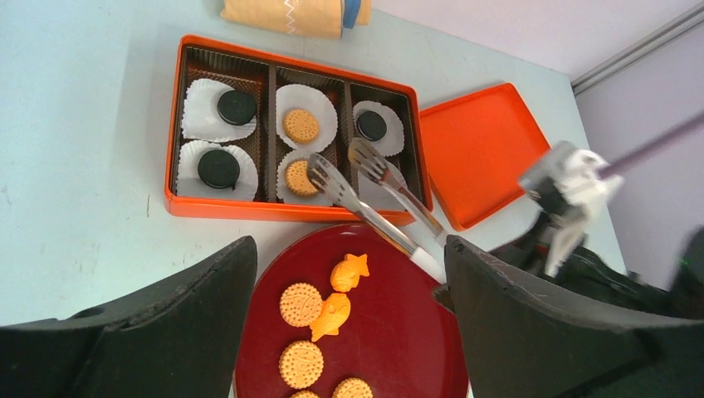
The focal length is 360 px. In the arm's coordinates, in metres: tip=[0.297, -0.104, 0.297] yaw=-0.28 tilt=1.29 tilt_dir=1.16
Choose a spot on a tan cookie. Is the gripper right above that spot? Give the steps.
Tan cookie: at (299, 119)
Where the gripper would land: (242, 303)
Gap right in the picture ≈ 0.045 m
Gap up in the picture ≈ 0.237 m
Picture right, in the arm's axes = (cos(yaw), sin(yaw)) = (cos(-0.28), sin(-0.28)) = (0.961, -0.276)
Picture up, in the arm's axes = (-sin(yaw), cos(yaw)) = (0.276, 0.961)
Move = gap right * picture right + gap up * picture up = 0.045 * (0.961, -0.276) + 0.237 * (0.276, 0.961) = (0.109, 0.215) m
Goal = tip + move = (0.297, -0.104) + (0.109, 0.215) = (0.406, 0.111) m
Length of the move = sqrt(0.109^2 + 0.215^2) = 0.241 m
Lined up (within 0.02 m)? 0.241 >= 0.02, so no
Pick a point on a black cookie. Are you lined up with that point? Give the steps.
Black cookie: at (236, 103)
Where the gripper would land: (242, 303)
Gap right in the picture ≈ -0.037 m
Gap up in the picture ≈ 0.239 m
Picture right, in the arm's axes = (cos(yaw), sin(yaw)) = (cos(-0.28), sin(-0.28)) = (0.961, -0.276)
Picture up, in the arm's axes = (-sin(yaw), cos(yaw)) = (0.276, 0.961)
Move = gap right * picture right + gap up * picture up = -0.037 * (0.961, -0.276) + 0.239 * (0.276, 0.961) = (0.030, 0.240) m
Goal = tip + move = (0.297, -0.104) + (0.030, 0.240) = (0.327, 0.136) m
Length of the move = sqrt(0.030^2 + 0.240^2) = 0.242 m
Lined up (within 0.02 m)? 0.242 >= 0.02, so no
